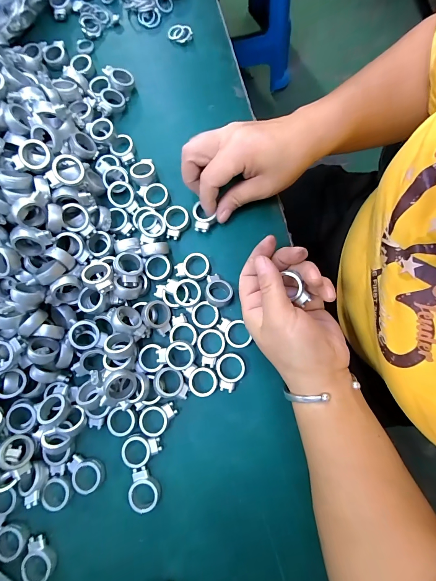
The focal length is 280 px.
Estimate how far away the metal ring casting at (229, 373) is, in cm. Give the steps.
Edges: (230, 352), (230, 392)
Physical size ≈ 3.7 cm
Size in the image = 392 − 352 = 40 px
Depth = focal length × physical size ÷ size in the image = 280 × 3.7 ÷ 40 = 25.9 cm
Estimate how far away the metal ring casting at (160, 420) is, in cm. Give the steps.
Edges: (140, 414), (176, 414)
Physical size ≈ 3.3 cm
Size in the image = 176 − 140 = 36 px
Depth = focal length × physical size ÷ size in the image = 280 × 3.3 ÷ 36 = 25.7 cm
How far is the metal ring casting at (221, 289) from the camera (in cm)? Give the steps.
Edges: (218, 275), (218, 307)
Physical size ≈ 3.1 cm
Size in the image = 307 − 275 = 32 px
Depth = focal length × physical size ÷ size in the image = 280 × 3.1 ÷ 32 = 27.1 cm
